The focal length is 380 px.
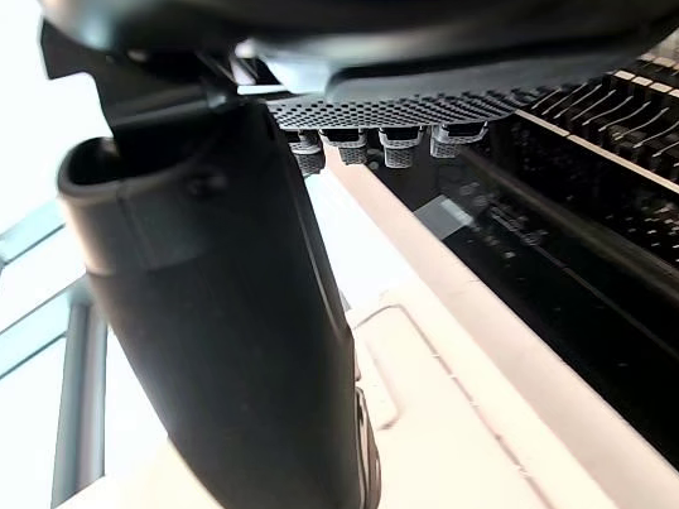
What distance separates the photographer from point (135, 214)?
4.7cm

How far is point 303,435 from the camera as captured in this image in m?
0.064

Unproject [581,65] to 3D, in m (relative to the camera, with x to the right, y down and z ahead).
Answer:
(0.030, -0.024, 0.045)

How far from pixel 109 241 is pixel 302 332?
1.12 inches

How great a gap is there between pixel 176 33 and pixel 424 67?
3.0 cm

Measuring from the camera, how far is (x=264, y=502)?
67 mm

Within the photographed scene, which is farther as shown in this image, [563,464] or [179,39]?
[563,464]

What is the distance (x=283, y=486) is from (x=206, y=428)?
19 mm

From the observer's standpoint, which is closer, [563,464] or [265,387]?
[265,387]

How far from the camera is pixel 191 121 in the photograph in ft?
0.167

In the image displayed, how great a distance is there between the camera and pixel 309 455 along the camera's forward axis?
0.067 meters

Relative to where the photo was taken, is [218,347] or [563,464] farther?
[563,464]

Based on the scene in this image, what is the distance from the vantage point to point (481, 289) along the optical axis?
29.6cm

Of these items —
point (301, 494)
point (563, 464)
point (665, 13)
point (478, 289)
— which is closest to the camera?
point (665, 13)

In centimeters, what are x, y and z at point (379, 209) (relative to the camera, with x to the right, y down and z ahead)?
(4.3, -4.9, 40.3)

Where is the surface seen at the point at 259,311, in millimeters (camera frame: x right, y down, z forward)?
(-11, 8, 55)

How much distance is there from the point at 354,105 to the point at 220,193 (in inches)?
1.66

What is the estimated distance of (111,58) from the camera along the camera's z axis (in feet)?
0.162

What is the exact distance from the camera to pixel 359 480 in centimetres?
7.8

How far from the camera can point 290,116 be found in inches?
3.31

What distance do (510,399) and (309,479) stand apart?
219mm

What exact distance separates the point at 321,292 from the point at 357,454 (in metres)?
0.037

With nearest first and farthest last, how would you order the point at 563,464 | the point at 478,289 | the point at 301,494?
the point at 301,494 < the point at 563,464 < the point at 478,289
